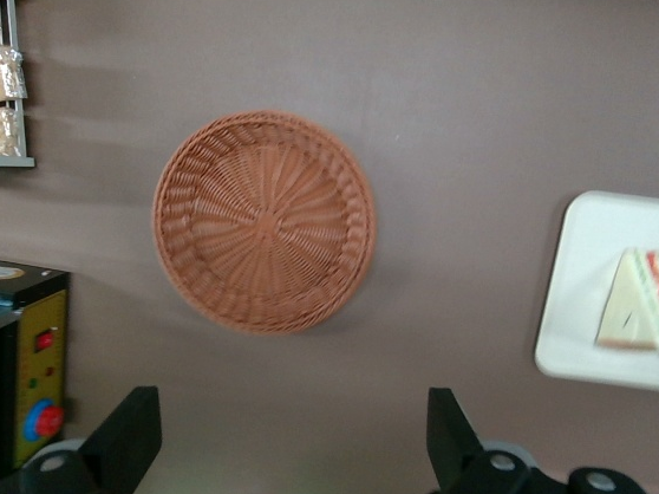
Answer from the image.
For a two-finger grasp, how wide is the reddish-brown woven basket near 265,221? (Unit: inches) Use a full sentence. Edge to edge, the reddish-brown woven basket near 265,221 spans 11.5 inches.
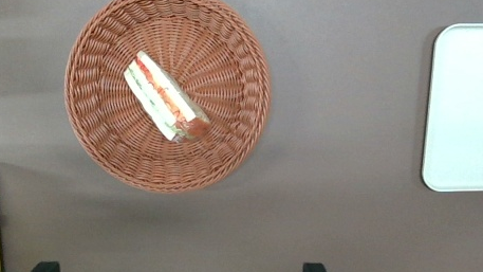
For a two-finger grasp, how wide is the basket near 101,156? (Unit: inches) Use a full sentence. Edge to edge, the basket near 101,156 spans 11.5 inches.
